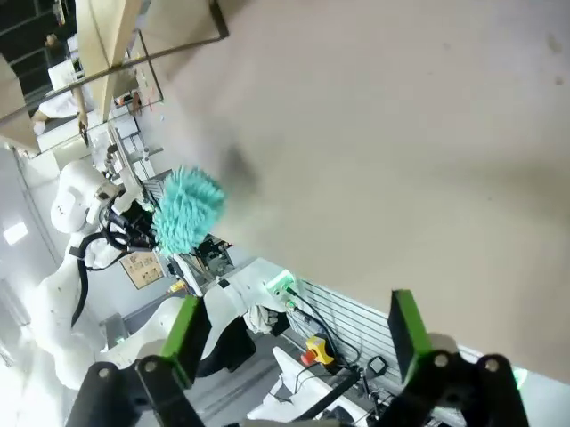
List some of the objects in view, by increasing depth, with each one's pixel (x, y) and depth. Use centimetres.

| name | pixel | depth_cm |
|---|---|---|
| wooden board | [105, 28] | 25.4 |
| white cloth | [258, 319] | 234.3 |
| wooden board | [143, 269] | 287.5 |

